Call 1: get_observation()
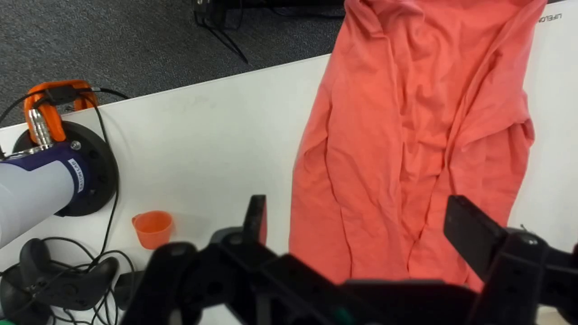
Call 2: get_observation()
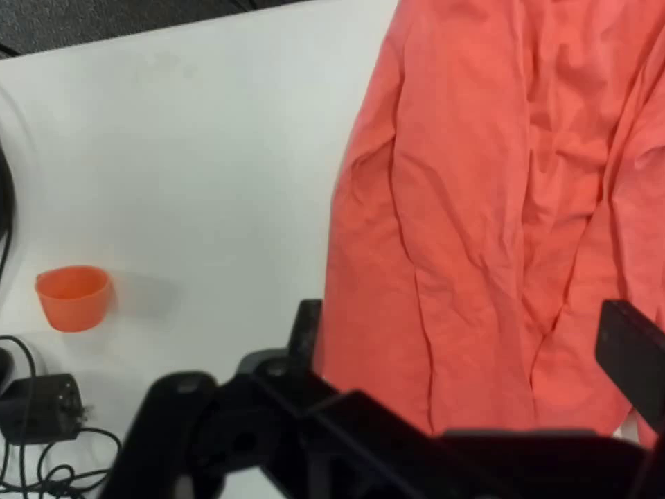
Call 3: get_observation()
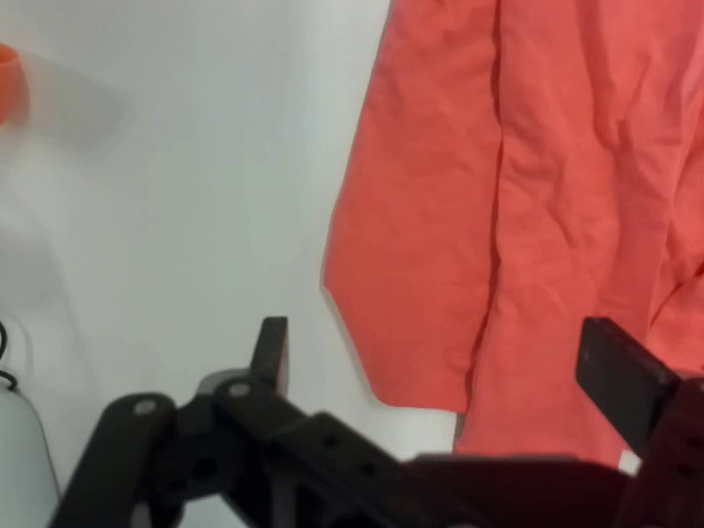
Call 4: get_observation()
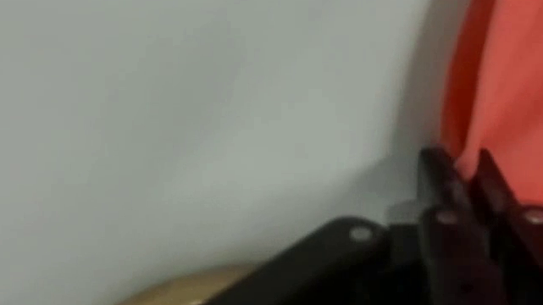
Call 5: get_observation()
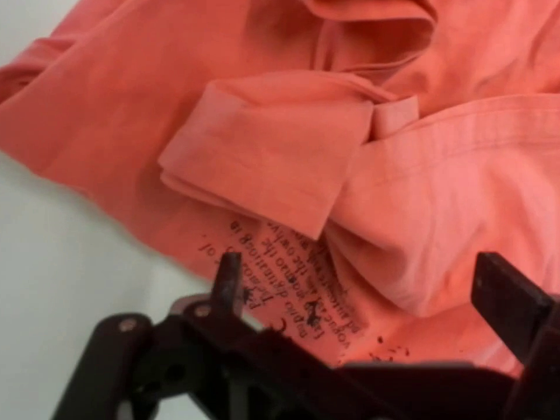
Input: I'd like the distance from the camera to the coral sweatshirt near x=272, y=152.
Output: Around 0.196 metres
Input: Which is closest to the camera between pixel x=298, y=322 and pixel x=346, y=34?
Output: Pixel x=346, y=34
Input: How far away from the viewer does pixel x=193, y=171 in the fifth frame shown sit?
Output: Around 0.199 metres
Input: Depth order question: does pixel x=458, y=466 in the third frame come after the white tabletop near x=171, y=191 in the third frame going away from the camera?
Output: No
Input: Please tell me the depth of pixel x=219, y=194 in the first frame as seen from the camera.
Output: Around 0.554 metres
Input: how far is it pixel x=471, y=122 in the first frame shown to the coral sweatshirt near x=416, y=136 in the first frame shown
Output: Around 0.079 metres
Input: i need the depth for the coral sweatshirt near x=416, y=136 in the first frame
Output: Around 0.511 metres
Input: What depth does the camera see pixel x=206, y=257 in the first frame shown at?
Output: Around 0.113 metres
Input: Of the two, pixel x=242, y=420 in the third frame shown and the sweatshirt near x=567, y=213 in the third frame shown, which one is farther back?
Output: The sweatshirt near x=567, y=213 in the third frame shown
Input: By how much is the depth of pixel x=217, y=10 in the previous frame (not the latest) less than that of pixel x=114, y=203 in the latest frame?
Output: 0.067 metres
